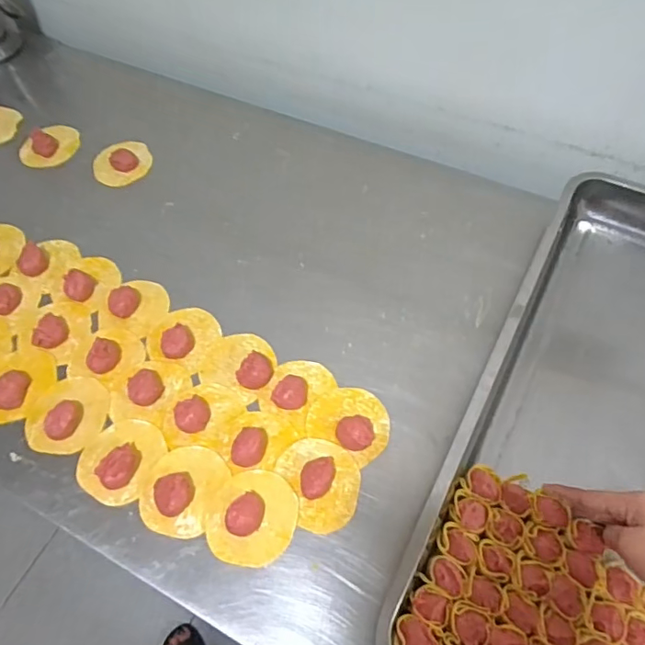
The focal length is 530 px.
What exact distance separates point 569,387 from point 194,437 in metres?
0.39

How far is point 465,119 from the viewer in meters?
0.71

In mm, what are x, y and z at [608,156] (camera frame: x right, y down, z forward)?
(351, -204, 650)

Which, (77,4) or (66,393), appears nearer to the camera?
(66,393)

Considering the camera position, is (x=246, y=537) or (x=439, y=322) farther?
(x=439, y=322)

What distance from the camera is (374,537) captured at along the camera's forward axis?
1.615 ft

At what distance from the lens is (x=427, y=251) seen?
2.116ft

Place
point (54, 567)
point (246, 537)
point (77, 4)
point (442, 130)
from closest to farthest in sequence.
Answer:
point (246, 537)
point (442, 130)
point (77, 4)
point (54, 567)

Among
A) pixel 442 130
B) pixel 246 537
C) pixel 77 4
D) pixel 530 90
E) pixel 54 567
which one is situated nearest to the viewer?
pixel 246 537

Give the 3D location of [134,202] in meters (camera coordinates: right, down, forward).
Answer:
(-0.254, -0.162, 0.715)

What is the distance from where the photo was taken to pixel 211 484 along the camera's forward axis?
1.685 ft

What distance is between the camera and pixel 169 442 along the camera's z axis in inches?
20.88

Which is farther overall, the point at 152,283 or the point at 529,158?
the point at 529,158

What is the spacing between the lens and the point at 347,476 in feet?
1.67

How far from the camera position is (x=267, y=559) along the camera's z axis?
0.48 meters

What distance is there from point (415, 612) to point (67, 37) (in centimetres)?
100.0

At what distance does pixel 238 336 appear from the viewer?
58.9cm

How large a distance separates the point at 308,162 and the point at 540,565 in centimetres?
57.0

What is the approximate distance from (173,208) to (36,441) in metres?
0.33

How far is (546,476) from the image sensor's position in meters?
0.51

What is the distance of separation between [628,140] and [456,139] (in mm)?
208

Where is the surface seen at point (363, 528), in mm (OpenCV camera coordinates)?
(38, 192, 493)

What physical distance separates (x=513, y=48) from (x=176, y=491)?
63.4 cm
